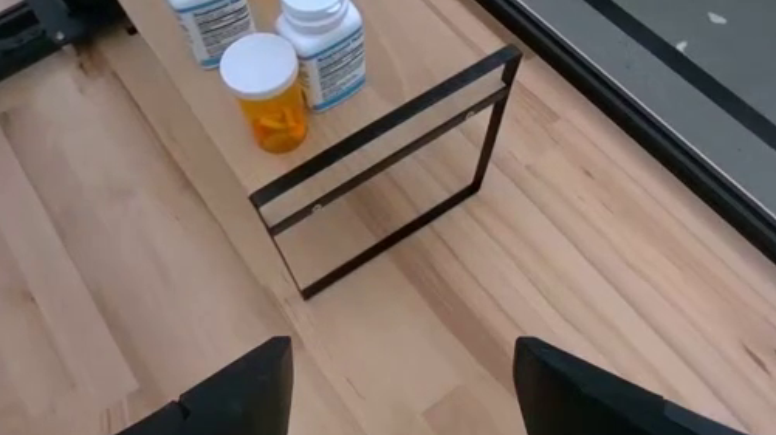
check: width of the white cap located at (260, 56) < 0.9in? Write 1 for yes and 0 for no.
0
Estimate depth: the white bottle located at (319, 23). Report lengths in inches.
11.5in.
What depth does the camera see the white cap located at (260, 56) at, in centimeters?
29.5cm.
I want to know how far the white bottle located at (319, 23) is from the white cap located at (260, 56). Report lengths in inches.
1.5in.
